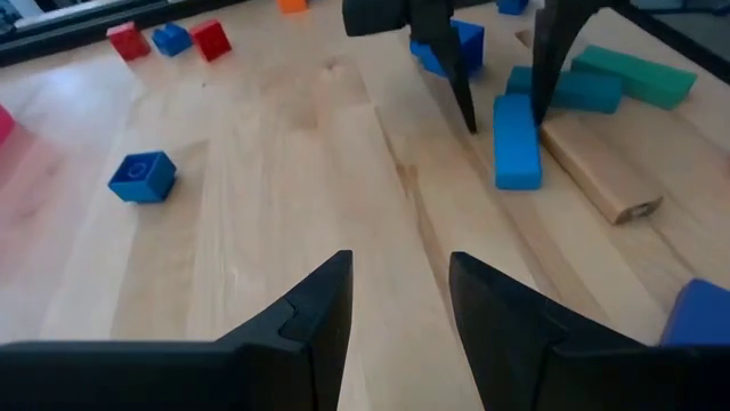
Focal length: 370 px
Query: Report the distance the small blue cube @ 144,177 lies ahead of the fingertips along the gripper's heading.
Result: about 0.160 metres
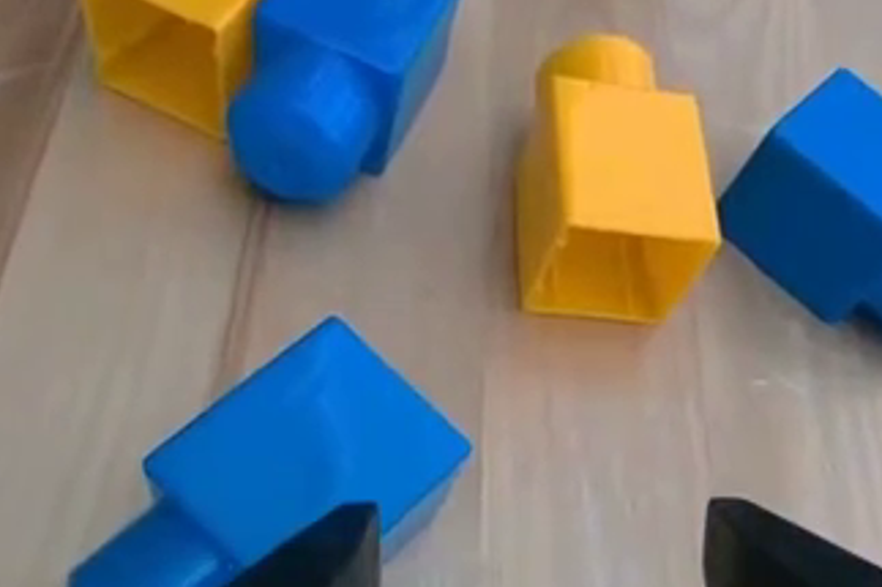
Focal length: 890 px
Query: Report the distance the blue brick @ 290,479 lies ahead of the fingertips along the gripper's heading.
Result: about 0.019 metres
